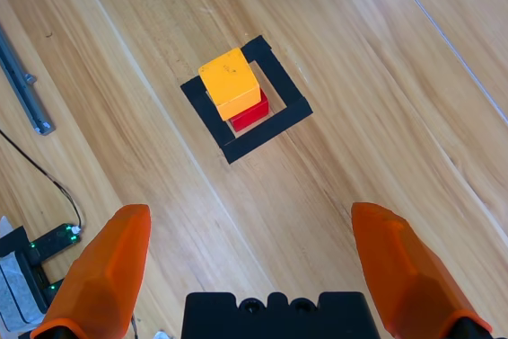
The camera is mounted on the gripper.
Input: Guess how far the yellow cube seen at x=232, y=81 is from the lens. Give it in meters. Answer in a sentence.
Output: The camera sees the yellow cube seen at x=232, y=81 at a depth of 0.292 meters.
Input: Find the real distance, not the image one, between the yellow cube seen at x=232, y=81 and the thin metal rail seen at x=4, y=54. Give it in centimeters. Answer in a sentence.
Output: The direct distance between the yellow cube seen at x=232, y=81 and the thin metal rail seen at x=4, y=54 works out to 27.6 centimeters.
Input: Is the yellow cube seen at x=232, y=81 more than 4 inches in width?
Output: No.
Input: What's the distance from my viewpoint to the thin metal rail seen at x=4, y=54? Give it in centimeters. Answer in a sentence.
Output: The thin metal rail seen at x=4, y=54 appears at a camera distance of 38.5 centimeters.
